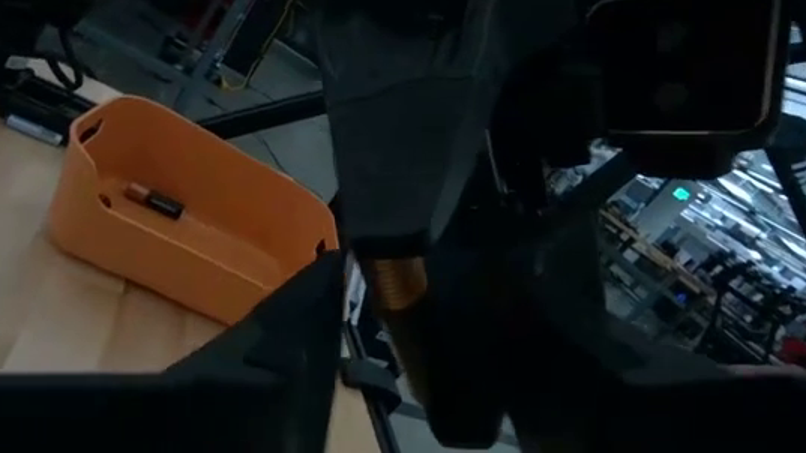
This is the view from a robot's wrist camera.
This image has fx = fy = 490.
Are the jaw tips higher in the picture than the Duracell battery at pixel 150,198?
no

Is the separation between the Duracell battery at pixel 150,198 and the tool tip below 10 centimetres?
no

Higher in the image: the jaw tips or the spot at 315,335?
the jaw tips

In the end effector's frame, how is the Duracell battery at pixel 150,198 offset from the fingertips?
19.4 centimetres left, then 9.7 centimetres down, then 29.3 centimetres forward

